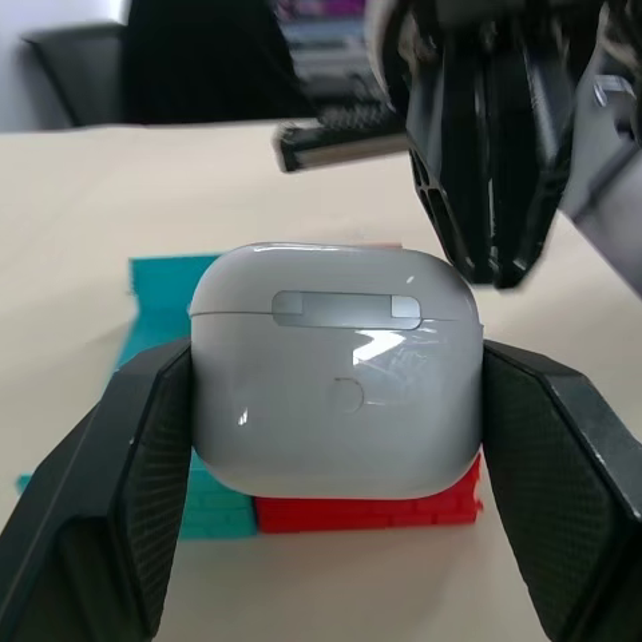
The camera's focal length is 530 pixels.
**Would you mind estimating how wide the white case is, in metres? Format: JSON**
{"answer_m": 0.049}

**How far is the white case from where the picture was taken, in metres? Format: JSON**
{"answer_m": 0.088}

